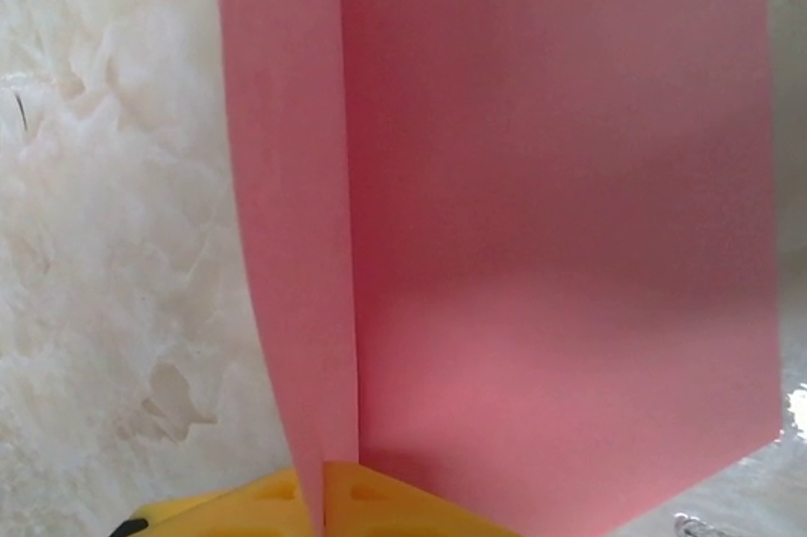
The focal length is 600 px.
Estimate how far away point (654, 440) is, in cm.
10.2
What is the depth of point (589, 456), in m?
0.111
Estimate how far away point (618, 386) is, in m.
0.103
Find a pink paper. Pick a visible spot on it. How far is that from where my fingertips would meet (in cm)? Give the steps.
Where the fingertips would meet: pixel (327, 491), depth ≈ 9.3 cm
Pink paper: pixel (559, 77), depth ≈ 9.2 cm
Forward = object depth - fingertip depth = 9.2 - 9.3 = -0.1 cm
Right of the fingertips ≈ 3.6 cm
Down from the fingertips ≈ -6.5 cm
Distance = √(forward² + right² + down²) = √((-0.1)² + 3.6² + (-6.5)²) = 7.4 cm
